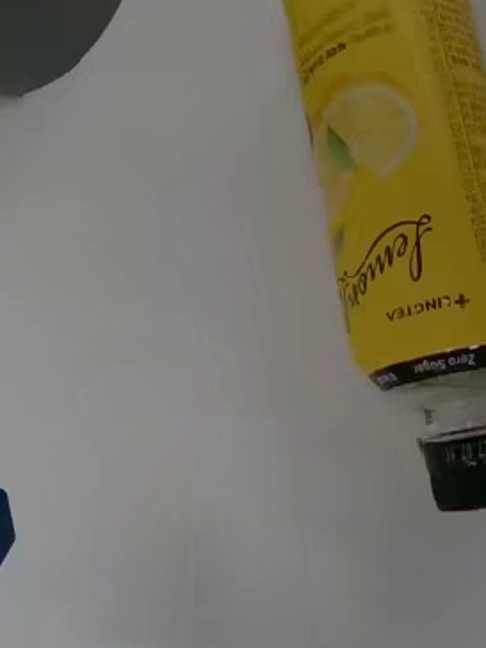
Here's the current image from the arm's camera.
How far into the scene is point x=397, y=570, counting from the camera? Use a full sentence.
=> Point x=397, y=570 appears at a camera distance of 25cm.
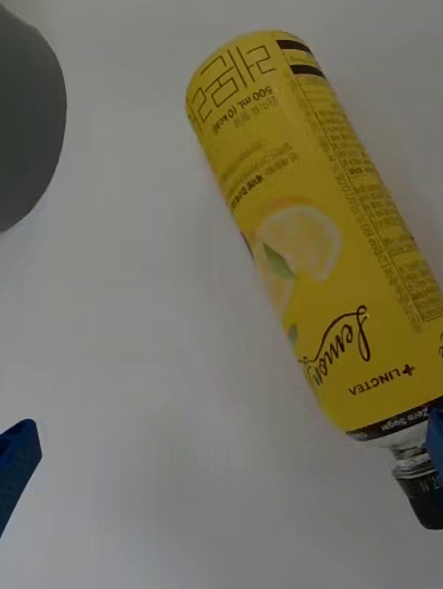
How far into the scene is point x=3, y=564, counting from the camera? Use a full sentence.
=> Point x=3, y=564 appears at a camera distance of 37cm.
